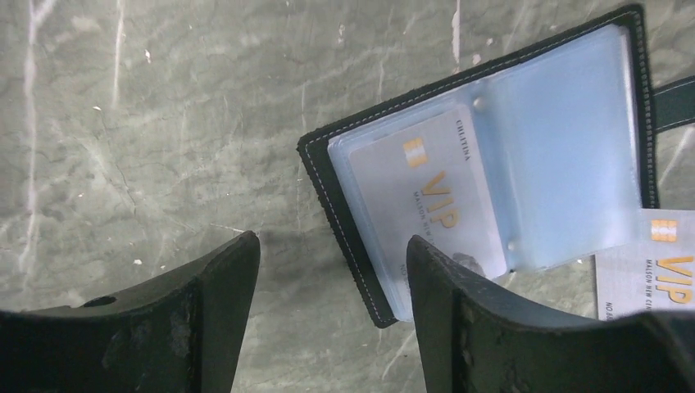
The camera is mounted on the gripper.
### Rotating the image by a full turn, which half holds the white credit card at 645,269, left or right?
right

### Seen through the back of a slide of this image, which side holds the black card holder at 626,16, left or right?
left

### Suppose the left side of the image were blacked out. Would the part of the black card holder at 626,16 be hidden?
no

